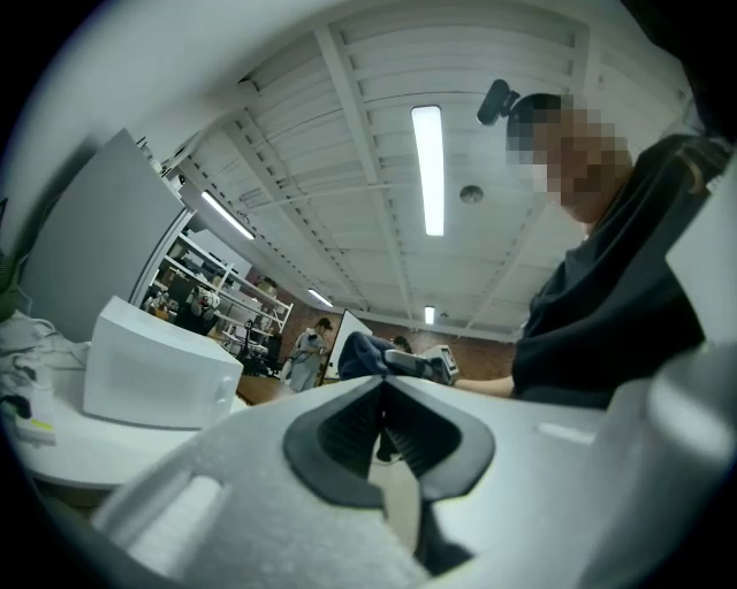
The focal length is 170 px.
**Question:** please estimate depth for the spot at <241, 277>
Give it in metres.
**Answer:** 2.91 m

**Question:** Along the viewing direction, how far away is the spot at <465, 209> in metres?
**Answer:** 1.73 m

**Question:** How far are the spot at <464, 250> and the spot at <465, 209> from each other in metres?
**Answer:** 0.70 m

